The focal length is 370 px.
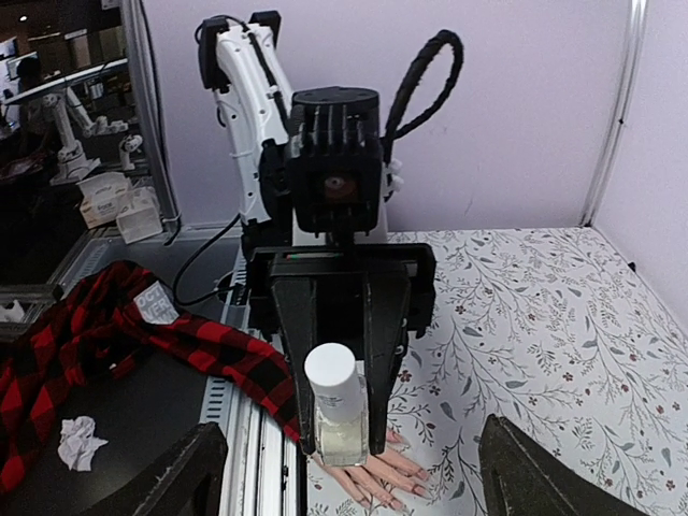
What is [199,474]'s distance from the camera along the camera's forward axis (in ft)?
0.240

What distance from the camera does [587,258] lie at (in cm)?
67.8

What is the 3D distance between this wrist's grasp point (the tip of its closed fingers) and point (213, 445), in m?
0.037

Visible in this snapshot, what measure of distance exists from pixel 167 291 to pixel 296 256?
0.409m

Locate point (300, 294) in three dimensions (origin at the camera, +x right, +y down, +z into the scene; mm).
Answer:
(-20, 17, 166)

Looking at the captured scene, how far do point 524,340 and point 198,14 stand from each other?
0.777 metres

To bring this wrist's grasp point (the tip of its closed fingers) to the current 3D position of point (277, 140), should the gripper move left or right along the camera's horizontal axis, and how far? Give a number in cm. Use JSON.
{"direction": "left", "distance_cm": 6.5}

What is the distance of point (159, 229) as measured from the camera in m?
0.753

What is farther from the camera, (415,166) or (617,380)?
(415,166)

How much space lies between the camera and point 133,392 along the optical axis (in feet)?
1.420

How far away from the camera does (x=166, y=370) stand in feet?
1.543

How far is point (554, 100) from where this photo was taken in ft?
2.150

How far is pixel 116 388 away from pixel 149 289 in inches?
6.22

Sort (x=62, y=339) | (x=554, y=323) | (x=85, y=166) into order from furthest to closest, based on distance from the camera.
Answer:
(x=85, y=166) > (x=554, y=323) > (x=62, y=339)

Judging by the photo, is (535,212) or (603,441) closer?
(603,441)

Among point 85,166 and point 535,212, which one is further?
point 85,166

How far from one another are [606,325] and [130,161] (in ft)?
4.429

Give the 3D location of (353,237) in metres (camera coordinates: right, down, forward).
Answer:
(0.004, -0.010, 0.189)

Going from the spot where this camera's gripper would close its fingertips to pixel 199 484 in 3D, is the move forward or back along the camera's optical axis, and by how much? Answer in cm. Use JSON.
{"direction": "back", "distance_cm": 2.0}

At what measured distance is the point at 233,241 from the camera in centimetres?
73.1

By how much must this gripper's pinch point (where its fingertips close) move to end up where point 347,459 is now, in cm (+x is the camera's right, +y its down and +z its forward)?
(0.0, 2.7, 3.5)

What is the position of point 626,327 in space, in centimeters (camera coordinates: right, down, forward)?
(50.5, 12.9, 51.7)

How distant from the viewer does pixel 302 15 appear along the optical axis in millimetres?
543

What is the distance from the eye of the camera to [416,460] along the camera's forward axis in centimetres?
37.7

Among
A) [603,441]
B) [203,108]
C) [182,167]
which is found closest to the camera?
[603,441]

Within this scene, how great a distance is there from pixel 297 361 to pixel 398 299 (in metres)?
0.053

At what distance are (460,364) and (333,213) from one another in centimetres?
41.6
